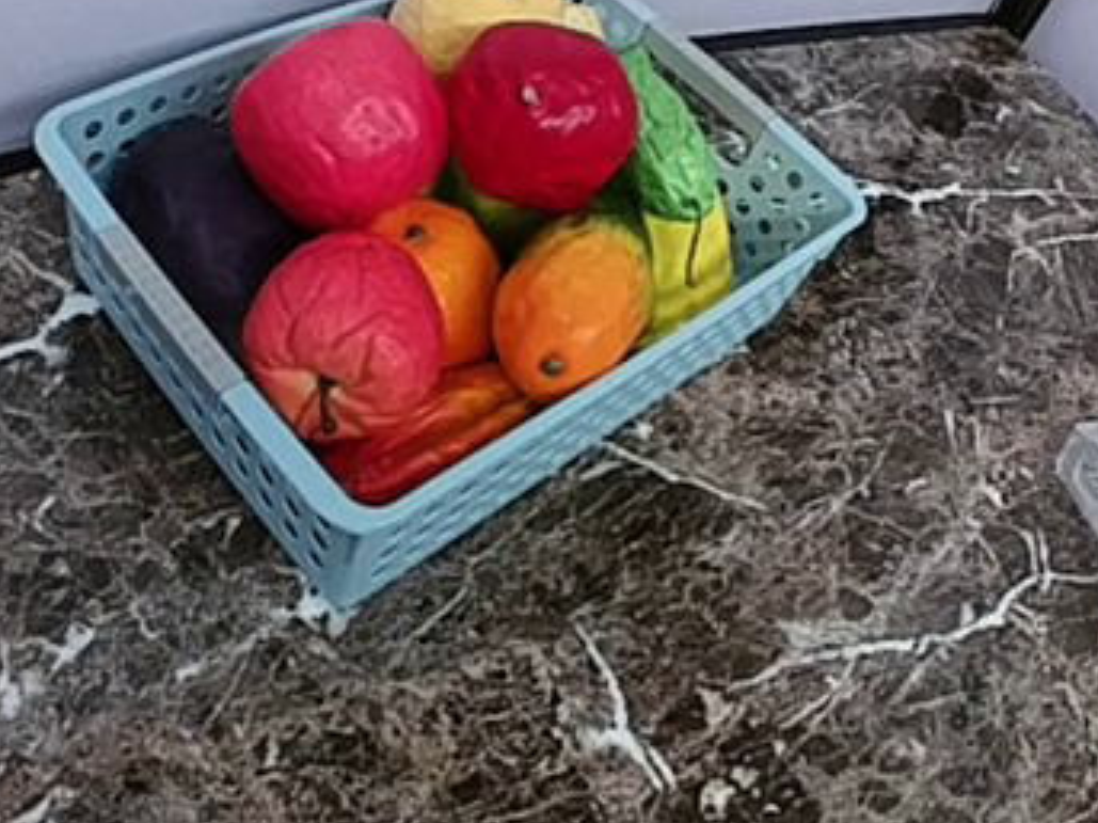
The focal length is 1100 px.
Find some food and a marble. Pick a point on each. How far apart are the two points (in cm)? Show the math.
Food: at (344, 113), depth ≈ 35.6 cm
Marble: at (651, 818), depth ≈ 36.6 cm
Offset across the image ≈ 26.5 cm
Depth offset = 36.6 - 35.6 = 1.0 cm
Distance = sqrt(offset across the image^2 + depth offset^2) = sqrt(26.5^2 + 1.0^2) = 26.5 cm
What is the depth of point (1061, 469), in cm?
52.1
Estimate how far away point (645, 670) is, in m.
0.402
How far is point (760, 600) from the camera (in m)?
0.434
